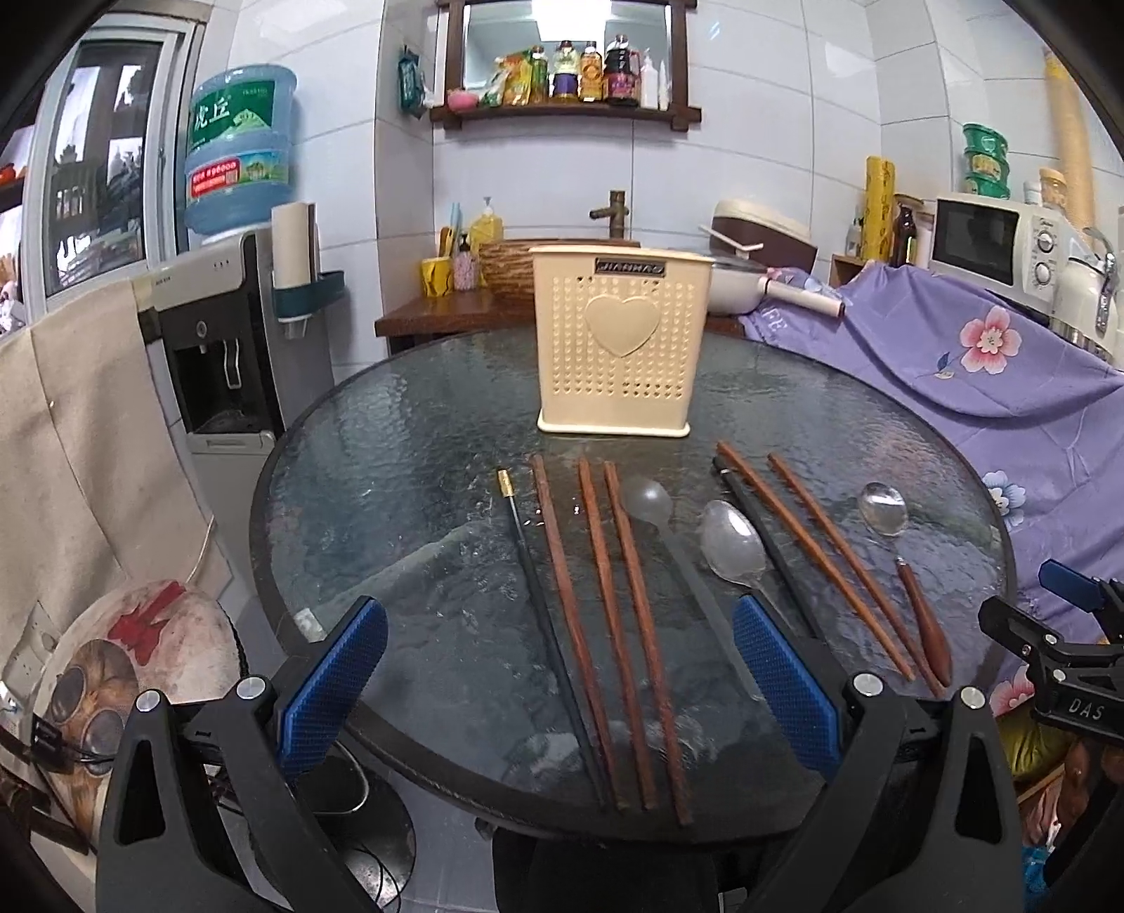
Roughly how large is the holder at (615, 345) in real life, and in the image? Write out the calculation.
Actual span ~ 13.1 cm
Opposite edges: (537, 337), (700, 344)
Apparent span = sqrt((700 - 537)**2 + (344 - 337)**2) = 163 px
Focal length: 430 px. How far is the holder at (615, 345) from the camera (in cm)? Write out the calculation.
Depth = focal length * actual span / apparent span = 430 * 13.1 / 163 = 34.6 cm
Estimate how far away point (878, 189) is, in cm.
80.1
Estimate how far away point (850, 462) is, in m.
0.339
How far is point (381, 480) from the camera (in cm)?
31.0
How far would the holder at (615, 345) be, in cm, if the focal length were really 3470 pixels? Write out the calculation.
Depth = focal length * actual span / apparent span = 3470 * 13.1 / 163 = 278.9 cm
